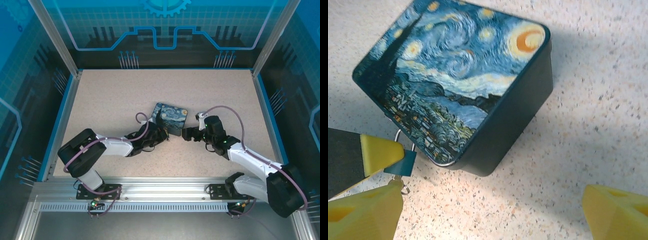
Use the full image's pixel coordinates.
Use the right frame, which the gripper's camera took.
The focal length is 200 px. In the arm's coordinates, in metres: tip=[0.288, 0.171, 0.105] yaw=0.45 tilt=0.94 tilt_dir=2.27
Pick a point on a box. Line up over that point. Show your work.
Box: pixel (458, 80)
Spot straight below the gripper: (525, 203)
Gap right in the image: about -0.032 m
Gap up in the image: about 0.087 m
Image right, in the arm's axes = (cos(yaw), sin(yaw)) = (cos(0.45), sin(0.45)) = (0.900, 0.435)
Image up, in the arm's axes = (-sin(yaw), cos(yaw)) = (-0.435, 0.900)
Move = gap right * image right + gap up * image up = -0.032 * (0.900, 0.435) + 0.087 * (-0.435, 0.900) = (-0.067, 0.064) m
Target = tip + move = (0.288, 0.171) + (-0.067, 0.064) = (0.221, 0.235) m
Length of the move = sqrt((-0.067)^2 + 0.064^2) = 0.093 m
Lined up already (within 0.02 m)? 0.093 >= 0.02, so no
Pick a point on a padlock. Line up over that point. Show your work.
Padlock: pixel (403, 163)
Spot straight below the gripper: (525, 203)
Gap right in the image: about -0.104 m
Gap up in the image: about 0.035 m
Image right, in the arm's axes = (cos(yaw), sin(yaw)) = (cos(0.45), sin(0.45)) = (0.900, 0.435)
Image up, in the arm's axes = (-sin(yaw), cos(yaw)) = (-0.435, 0.900)
Move = gap right * image right + gap up * image up = -0.104 * (0.900, 0.435) + 0.035 * (-0.435, 0.900) = (-0.109, -0.014) m
Target = tip + move = (0.288, 0.171) + (-0.109, -0.014) = (0.179, 0.157) m
Length of the move = sqrt((-0.109)^2 + (-0.014)^2) = 0.110 m
Lined up already (within 0.02 m)? 0.110 >= 0.02, so no
